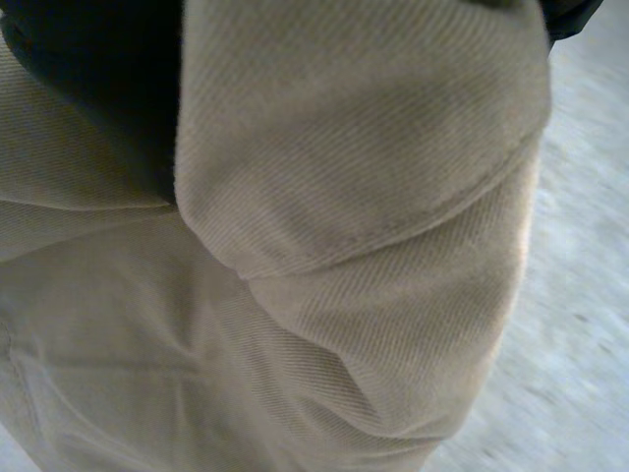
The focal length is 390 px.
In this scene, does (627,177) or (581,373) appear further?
(627,177)

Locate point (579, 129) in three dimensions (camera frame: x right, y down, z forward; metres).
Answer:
(0.529, -0.204, 0.756)

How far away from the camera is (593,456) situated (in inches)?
20.08

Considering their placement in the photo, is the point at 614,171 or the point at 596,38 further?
the point at 596,38

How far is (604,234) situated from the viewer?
66.6 centimetres

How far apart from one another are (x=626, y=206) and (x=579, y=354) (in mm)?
320

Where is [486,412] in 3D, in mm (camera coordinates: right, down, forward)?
(232, 237, 506)

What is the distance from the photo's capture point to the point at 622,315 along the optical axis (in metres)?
0.61

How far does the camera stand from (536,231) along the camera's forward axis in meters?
0.64

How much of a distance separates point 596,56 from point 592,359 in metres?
0.68

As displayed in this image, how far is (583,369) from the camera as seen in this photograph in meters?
0.56

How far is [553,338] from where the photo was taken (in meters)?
0.57

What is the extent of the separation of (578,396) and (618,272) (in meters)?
0.24

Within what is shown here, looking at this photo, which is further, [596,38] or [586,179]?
[596,38]

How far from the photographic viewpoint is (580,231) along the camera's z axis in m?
0.66

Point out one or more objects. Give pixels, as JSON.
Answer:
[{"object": "beige cloth", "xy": [344, 247]}]

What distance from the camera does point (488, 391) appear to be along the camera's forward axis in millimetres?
520

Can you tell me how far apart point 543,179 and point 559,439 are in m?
0.42
